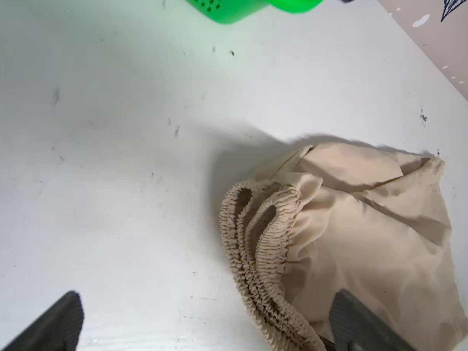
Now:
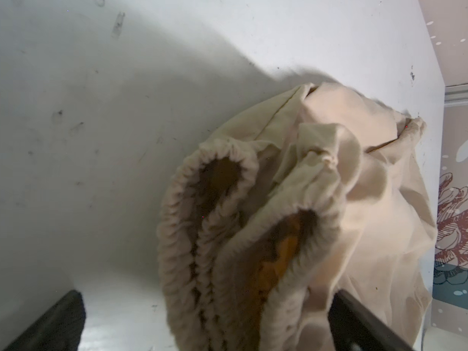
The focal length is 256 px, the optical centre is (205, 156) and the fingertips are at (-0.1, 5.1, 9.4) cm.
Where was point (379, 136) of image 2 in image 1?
[382, 175]
